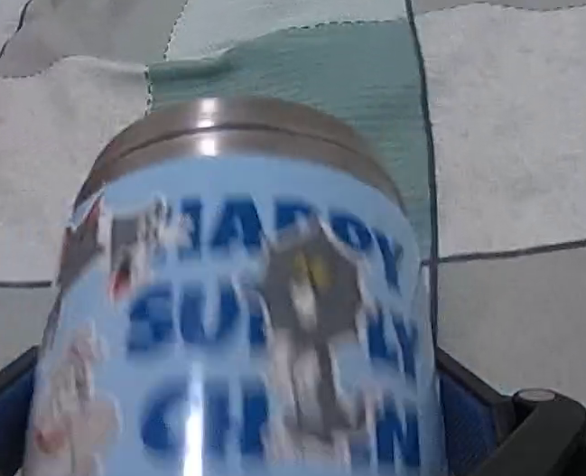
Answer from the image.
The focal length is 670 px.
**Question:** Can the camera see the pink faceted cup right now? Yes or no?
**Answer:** no

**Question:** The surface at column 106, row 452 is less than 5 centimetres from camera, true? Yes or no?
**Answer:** no

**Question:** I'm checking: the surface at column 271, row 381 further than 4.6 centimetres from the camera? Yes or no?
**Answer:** yes

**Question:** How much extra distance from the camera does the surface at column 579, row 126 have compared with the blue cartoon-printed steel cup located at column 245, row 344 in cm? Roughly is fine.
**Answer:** 11

